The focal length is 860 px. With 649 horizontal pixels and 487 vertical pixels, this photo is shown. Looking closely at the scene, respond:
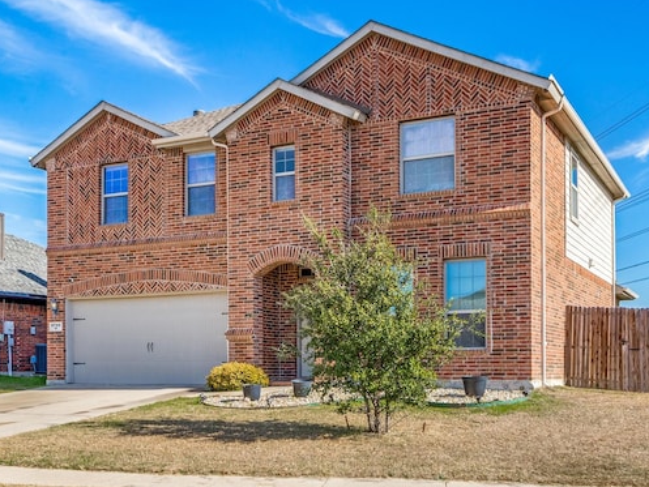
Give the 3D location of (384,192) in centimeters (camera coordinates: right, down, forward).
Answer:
(128, -109, 1833)

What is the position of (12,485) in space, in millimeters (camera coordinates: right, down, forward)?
(-3403, 2635, 9267)

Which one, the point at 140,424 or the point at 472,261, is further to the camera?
the point at 472,261

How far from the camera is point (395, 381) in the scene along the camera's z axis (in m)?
11.9

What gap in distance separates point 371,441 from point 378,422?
757 millimetres

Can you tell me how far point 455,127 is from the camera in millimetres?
17784

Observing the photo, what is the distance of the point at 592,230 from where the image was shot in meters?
23.2

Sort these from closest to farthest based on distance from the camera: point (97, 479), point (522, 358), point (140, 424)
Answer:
point (97, 479) < point (140, 424) < point (522, 358)

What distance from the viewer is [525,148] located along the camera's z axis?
672 inches

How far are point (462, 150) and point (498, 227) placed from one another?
176cm

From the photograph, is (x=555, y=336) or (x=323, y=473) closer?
(x=323, y=473)

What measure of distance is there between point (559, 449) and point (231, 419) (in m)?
5.30

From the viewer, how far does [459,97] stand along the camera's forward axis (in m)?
17.7

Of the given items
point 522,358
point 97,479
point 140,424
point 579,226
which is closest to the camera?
point 97,479

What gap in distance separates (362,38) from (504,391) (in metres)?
8.11

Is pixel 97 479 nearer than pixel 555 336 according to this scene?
Yes

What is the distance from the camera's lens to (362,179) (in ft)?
61.0

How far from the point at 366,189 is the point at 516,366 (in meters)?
4.85

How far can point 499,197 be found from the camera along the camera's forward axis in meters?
17.2

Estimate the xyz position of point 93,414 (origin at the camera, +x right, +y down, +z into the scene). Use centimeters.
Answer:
(-408, 302, 1503)

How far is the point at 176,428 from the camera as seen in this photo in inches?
505

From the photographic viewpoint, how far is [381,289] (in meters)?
12.3

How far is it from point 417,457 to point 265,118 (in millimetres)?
10776
